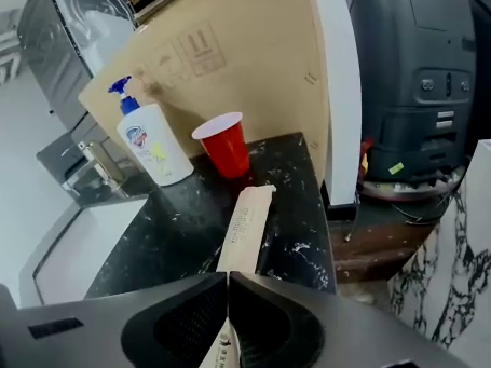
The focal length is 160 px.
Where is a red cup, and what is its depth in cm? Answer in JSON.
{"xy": [224, 144], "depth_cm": 19.4}
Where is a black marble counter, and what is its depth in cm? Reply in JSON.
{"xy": [181, 227], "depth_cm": 20.1}
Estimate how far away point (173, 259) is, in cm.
16.6
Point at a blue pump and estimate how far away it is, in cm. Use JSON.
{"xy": [148, 139], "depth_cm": 24.2}
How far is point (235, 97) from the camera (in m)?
0.242
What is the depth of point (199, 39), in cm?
17.6
